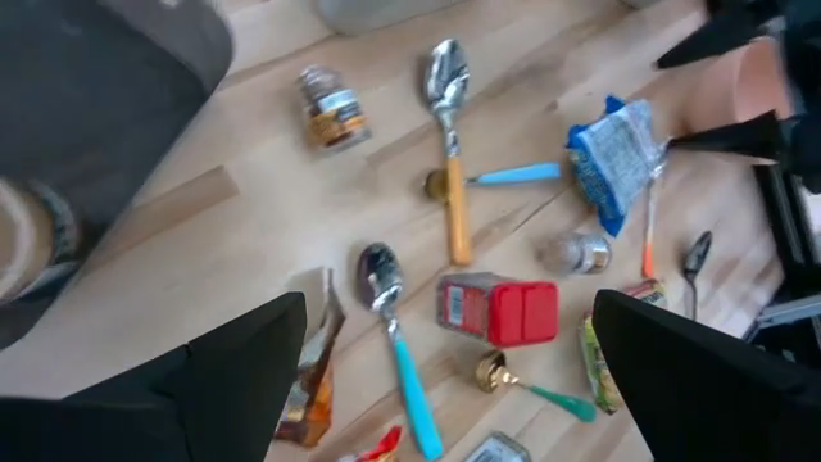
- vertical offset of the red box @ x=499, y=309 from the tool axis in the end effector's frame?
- 9.7 cm down.
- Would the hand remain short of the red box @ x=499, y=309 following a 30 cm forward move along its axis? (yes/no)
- No.
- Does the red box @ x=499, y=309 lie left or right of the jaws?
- Right.
